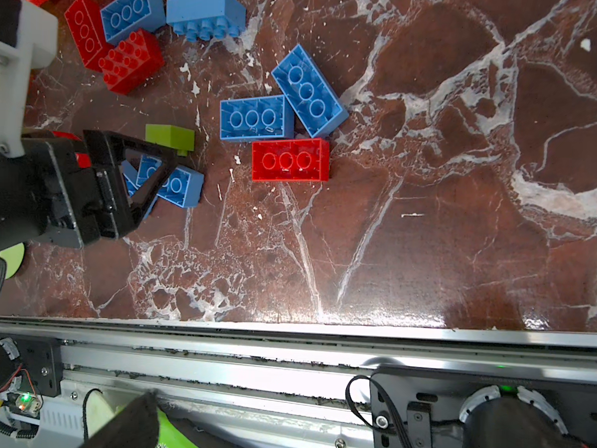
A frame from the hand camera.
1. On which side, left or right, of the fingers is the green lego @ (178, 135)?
Left for the green lego @ (178, 135).
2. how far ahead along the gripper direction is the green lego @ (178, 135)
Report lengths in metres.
That'd be 0.259 m.
